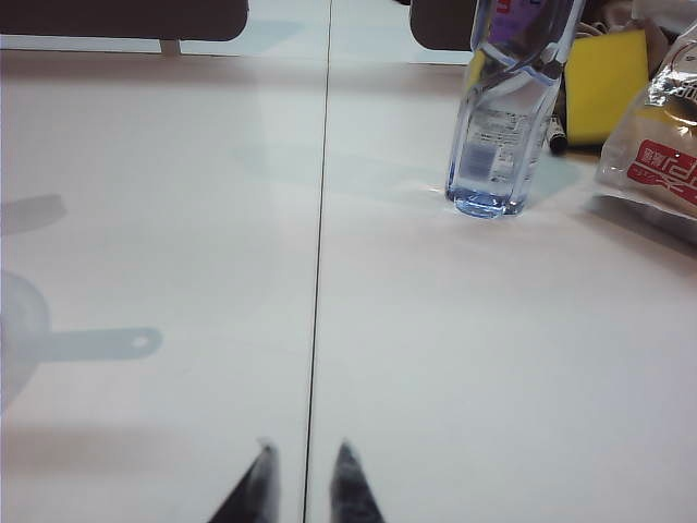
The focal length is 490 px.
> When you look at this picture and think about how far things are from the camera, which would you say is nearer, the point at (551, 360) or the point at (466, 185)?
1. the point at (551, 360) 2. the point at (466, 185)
1
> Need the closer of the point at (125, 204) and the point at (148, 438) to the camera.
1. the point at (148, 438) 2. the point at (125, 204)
1
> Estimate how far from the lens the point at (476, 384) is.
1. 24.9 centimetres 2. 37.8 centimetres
1
